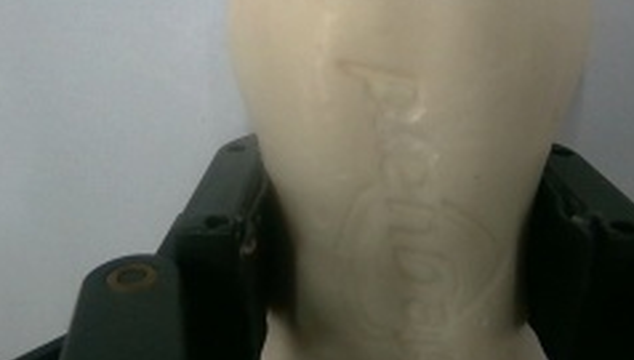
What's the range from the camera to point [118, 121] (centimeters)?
11.1
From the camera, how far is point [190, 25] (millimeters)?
104
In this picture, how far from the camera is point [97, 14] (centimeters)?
10.5
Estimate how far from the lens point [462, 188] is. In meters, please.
0.068
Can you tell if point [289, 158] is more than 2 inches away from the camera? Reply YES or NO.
YES
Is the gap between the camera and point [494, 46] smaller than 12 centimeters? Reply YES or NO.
YES
